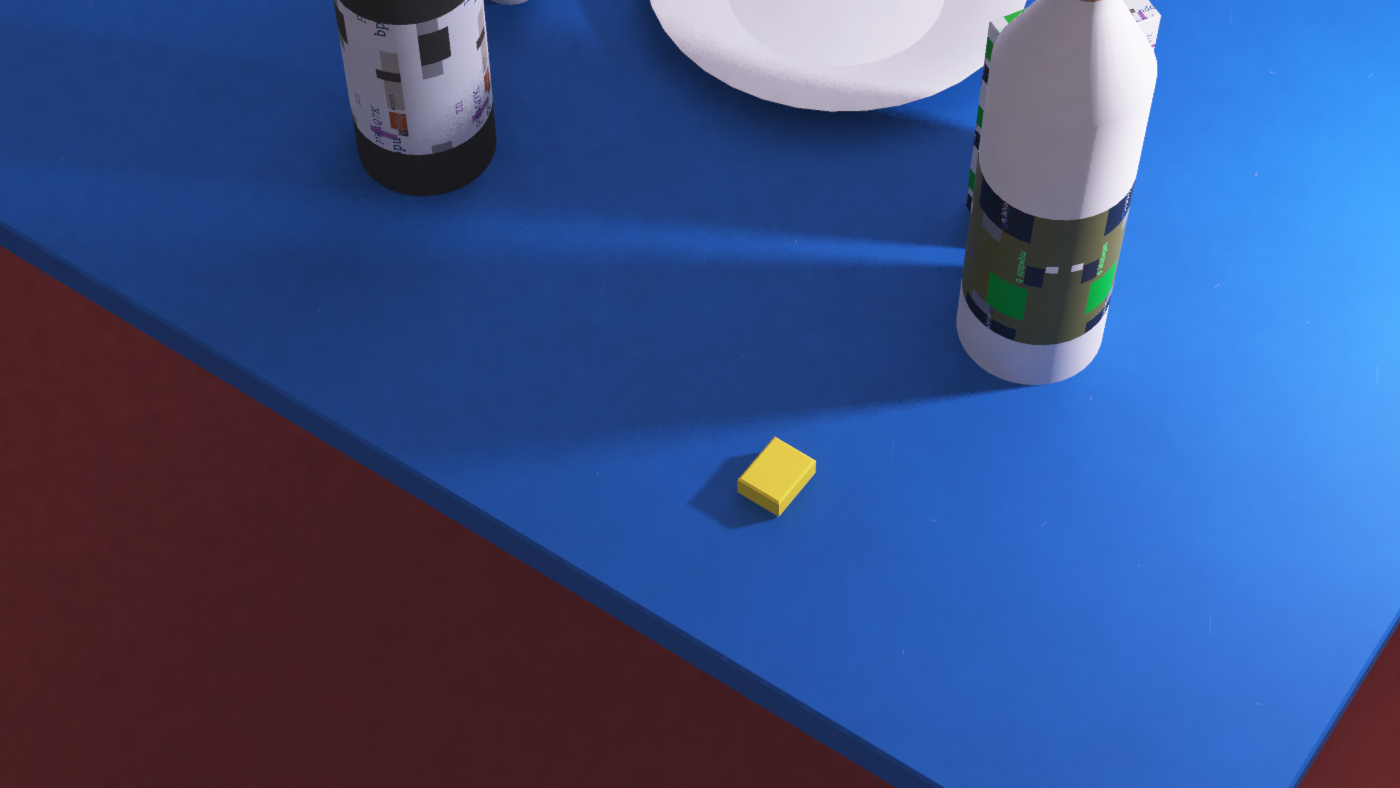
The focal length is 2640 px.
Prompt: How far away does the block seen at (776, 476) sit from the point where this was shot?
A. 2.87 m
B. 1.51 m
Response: B

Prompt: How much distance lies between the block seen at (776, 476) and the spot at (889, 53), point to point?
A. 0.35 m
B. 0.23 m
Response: A

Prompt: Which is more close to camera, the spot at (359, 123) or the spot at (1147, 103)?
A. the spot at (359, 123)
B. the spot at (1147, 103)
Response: B

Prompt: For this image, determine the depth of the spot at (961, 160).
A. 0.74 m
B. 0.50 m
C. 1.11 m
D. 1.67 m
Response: D

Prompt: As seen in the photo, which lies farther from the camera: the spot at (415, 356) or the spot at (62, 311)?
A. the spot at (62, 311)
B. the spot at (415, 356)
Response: A

